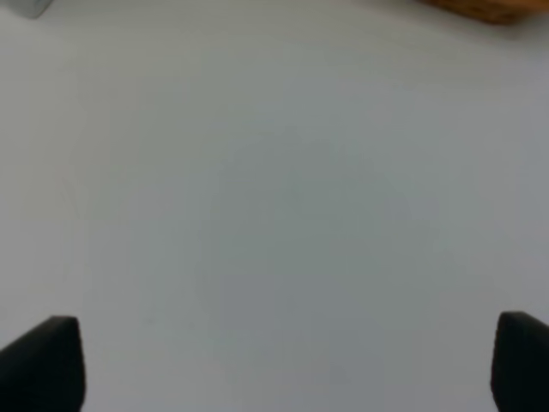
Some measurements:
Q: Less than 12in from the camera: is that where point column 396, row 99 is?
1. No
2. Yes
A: 1
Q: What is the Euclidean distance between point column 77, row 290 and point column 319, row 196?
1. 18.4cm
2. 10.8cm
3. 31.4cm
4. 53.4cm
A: 1
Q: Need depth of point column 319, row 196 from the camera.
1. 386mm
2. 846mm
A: 1
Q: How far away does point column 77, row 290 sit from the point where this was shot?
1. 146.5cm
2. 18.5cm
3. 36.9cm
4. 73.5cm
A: 3
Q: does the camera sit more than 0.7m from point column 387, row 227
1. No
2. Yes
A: 1
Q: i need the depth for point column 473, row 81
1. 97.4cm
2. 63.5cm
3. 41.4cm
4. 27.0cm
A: 3
